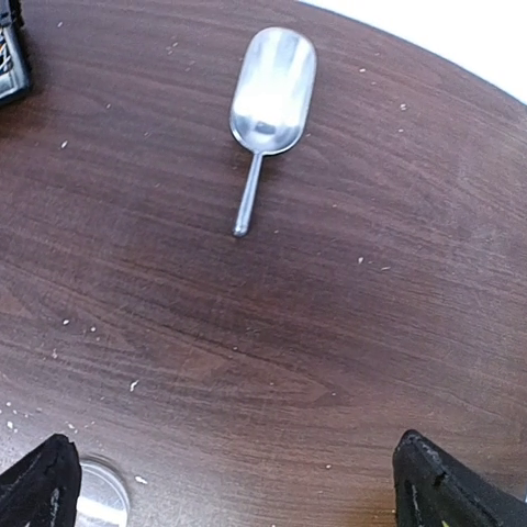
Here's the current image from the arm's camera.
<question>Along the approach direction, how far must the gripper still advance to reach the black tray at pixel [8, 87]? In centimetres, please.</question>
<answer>23.7 cm</answer>
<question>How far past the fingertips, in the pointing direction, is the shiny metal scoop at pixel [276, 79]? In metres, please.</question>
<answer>0.233 m</answer>
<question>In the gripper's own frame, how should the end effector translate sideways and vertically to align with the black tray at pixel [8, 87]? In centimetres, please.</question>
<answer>19.6 cm left, 12.1 cm up</answer>
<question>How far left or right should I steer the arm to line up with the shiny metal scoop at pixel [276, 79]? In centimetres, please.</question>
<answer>3.3 cm right</answer>
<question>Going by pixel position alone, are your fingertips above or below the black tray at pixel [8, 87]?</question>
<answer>below</answer>
